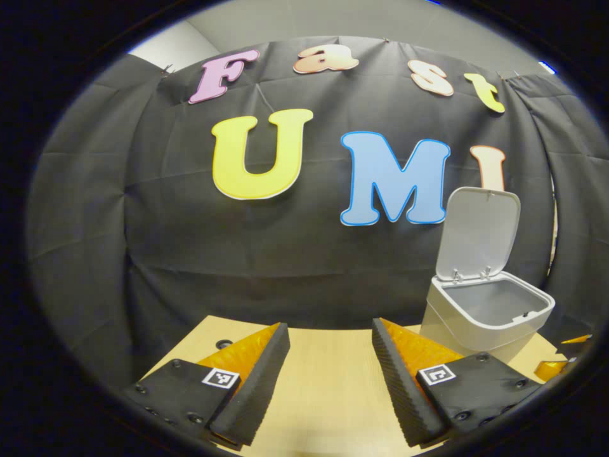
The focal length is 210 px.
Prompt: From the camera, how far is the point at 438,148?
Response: Roughly 0.562 m

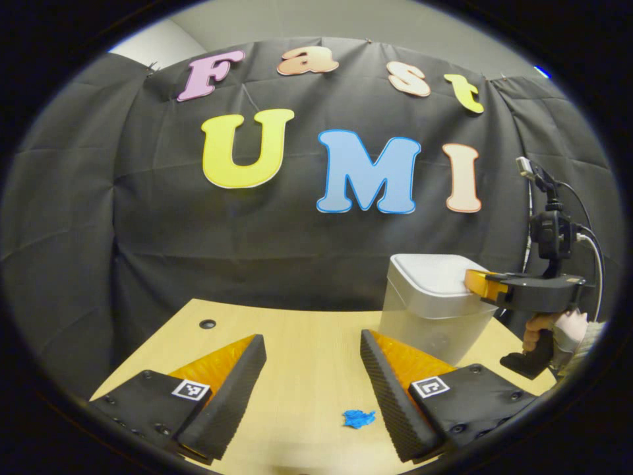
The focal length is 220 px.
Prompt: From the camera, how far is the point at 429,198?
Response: Roughly 0.741 m

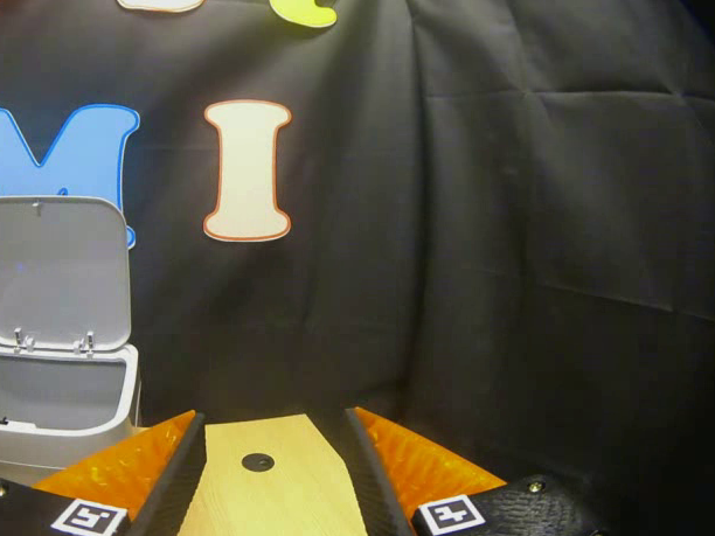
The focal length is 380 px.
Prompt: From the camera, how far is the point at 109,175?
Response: Roughly 0.510 m

